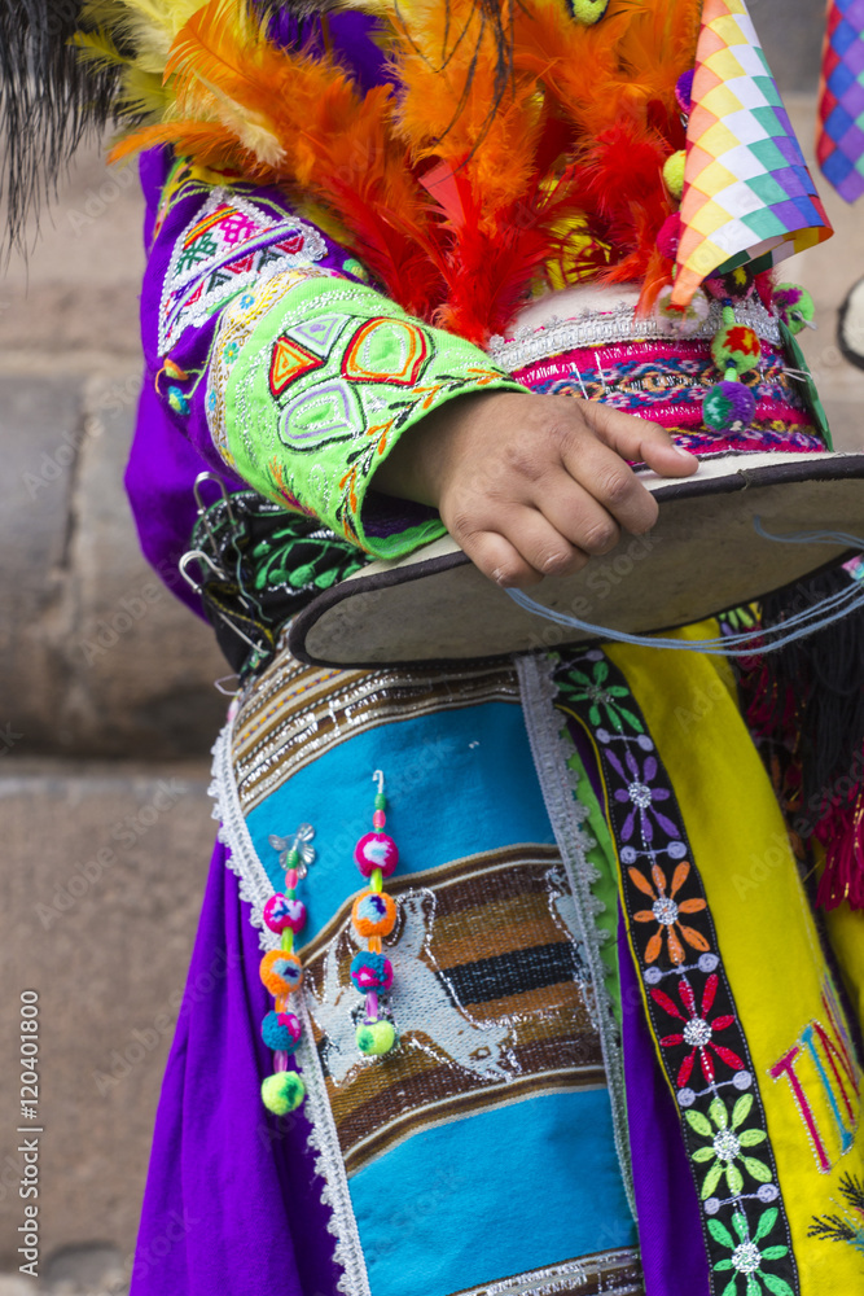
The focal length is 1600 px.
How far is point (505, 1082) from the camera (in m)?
0.781
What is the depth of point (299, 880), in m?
0.843
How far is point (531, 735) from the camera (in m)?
0.837
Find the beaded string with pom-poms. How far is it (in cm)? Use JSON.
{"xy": [286, 973], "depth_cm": 81.9}
